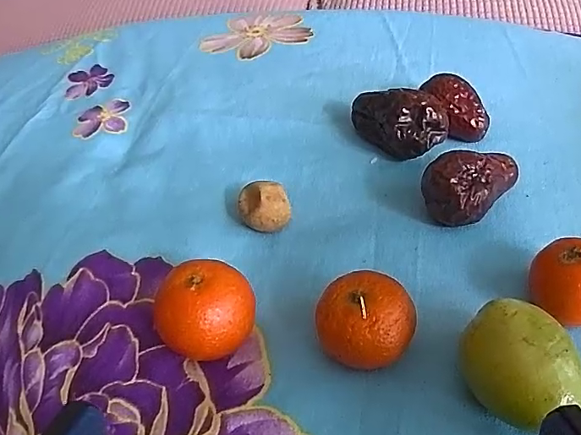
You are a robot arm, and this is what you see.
Operator: Hey, how wide's the orange @ (363, 315)? Reply in plain English.
Robot: To fit around the orange @ (363, 315), the fingers should spread 1.4 inches.
Operator: What distance separates the orange @ (363, 315) from the camera? Reply in plain English.
Robot: The camera is separated from the orange @ (363, 315) by 6.8 inches.
